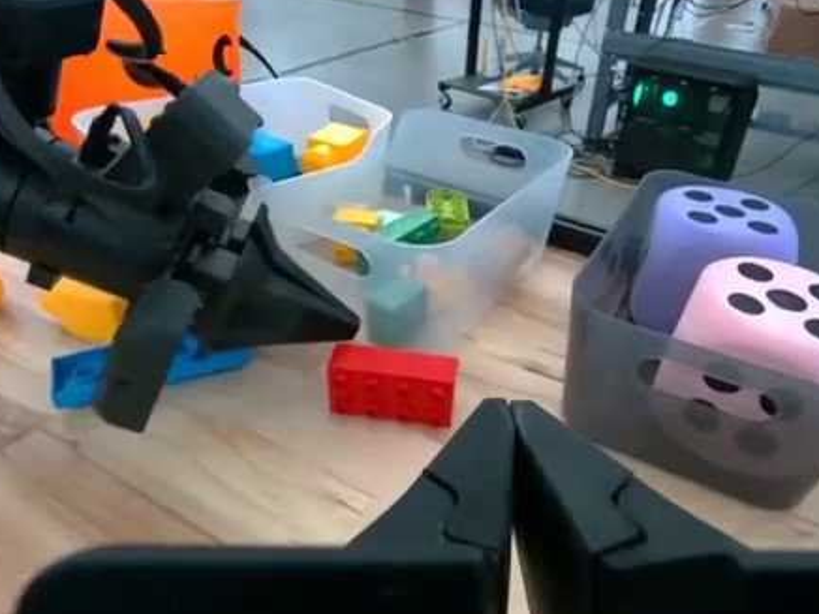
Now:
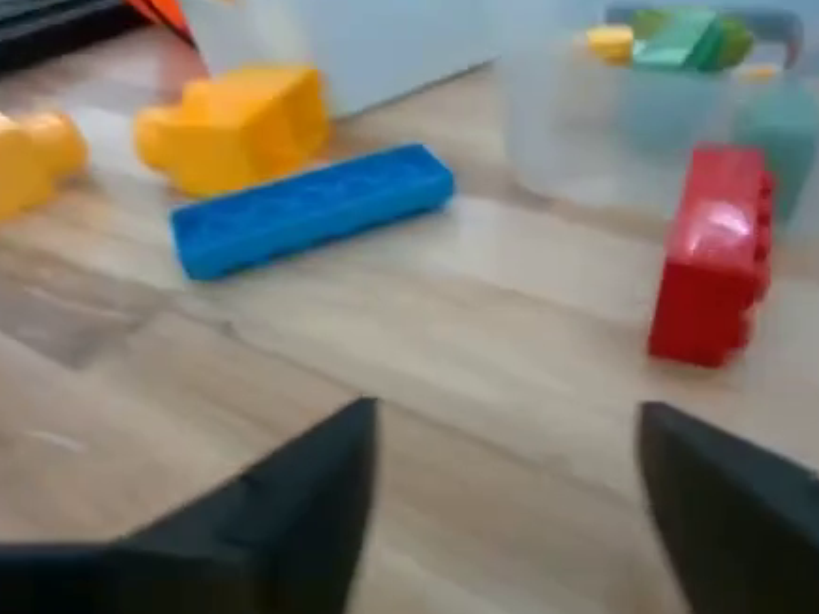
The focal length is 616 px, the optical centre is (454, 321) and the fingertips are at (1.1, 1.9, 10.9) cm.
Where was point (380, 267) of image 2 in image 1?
[188, 409]
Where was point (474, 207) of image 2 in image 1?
[263, 369]
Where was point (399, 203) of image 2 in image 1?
[214, 363]
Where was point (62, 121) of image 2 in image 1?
out of view
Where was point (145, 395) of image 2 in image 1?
[11, 489]
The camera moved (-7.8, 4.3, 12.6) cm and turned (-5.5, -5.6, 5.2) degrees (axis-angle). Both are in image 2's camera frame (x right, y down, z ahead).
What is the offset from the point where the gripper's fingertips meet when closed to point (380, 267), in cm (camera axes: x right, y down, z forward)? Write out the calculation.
In image 1: (188, 409)
Lens distortion: small
Corrected for the turn = (188, 409) rotated by (5.5, 5.6, -5.2) degrees = (265, 367)
Parallax in x = 265 - 380 = -115 px
Pixels from centre = 265 - 454 = -189 px
Depth = (focal length * move right - pixels from centre * move ahead) / parallax = (616 * (-7.8) - (-189) * 12.6) / (-115) = (-4804.8 - (-2381.4)) / (-115) = -2423.4 / (-115) = 21.1 cm
Right of the camera = (x - centre x) * depth / focal length = (380 - 454) * 21.1 / 616 = -2.5 cm
Down from the camera = (y - centre y) * depth / focal length = (267 - 321) * 21.1 / 616 = -1.8 cm
Offset = (right, down, depth) - fingertips = (-2.5, -1.8, 21.1) - (1.1, 1.9, 10.9) = (-3.6, -3.7, 10.2) cm
Is that point where the fingertips would close? no
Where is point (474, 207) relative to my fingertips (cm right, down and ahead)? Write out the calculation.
In image 1: (263, 369)
Lens distortion: small
Corrected for the turn = (263, 369) rotated by (5.5, 5.6, -5.2) degrees = (330, 323)
Parallax in x = 330 - 474 = -144 px
Pixels from centre = 330 - 454 = -124 px
Depth = (focal length * move right - pixels from centre * move ahead) / parallax = (616 * (-7.8) - (-124) * 12.6) / (-144) = (-4804.8 - (-1562.4)) / (-144) = -3242.4 / (-144) = 22.5 cm
Right of the camera = (x - centre x) * depth / focal length = (474 - 454) * 22.5 / 616 = 0.7 cm
Down from the camera = (y - centre y) * depth / focal length = (207 - 321) * 22.5 / 616 = -4.2 cm
Offset = (right, down, depth) - fingertips = (0.7, -4.2, 22.5) - (1.1, 1.9, 10.9) = (-0.4, -6.1, 11.6) cm
Is that point where the fingertips would close? no
